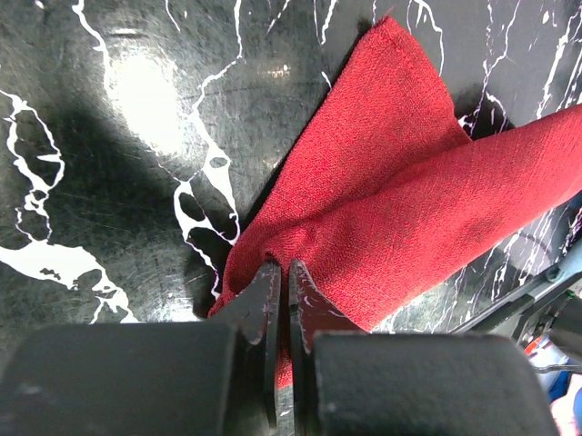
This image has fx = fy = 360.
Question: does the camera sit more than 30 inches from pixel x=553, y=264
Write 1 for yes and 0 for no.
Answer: 0

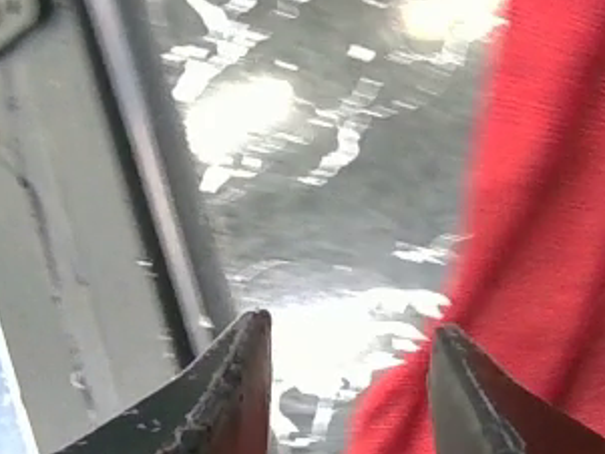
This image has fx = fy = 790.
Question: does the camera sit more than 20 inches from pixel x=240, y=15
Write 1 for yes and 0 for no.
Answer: 0

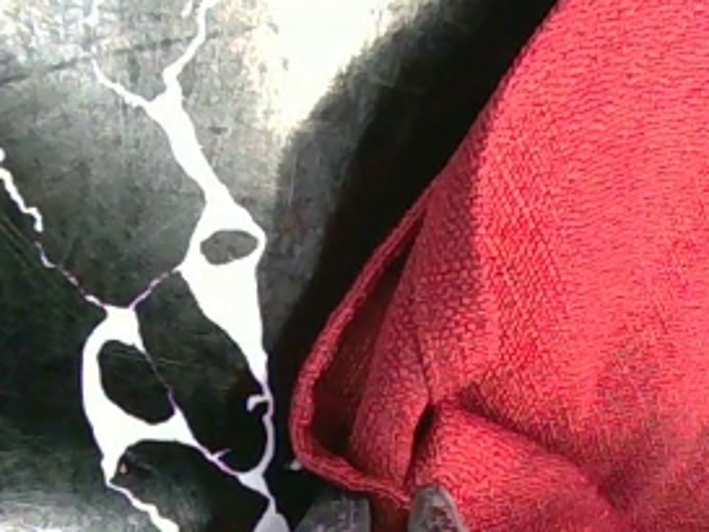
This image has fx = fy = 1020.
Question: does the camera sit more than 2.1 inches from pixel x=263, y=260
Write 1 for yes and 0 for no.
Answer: 1

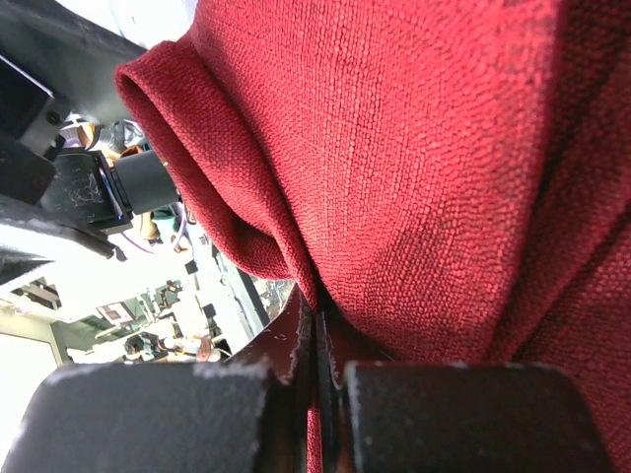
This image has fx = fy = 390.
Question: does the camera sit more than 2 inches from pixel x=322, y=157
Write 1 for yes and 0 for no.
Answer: 1

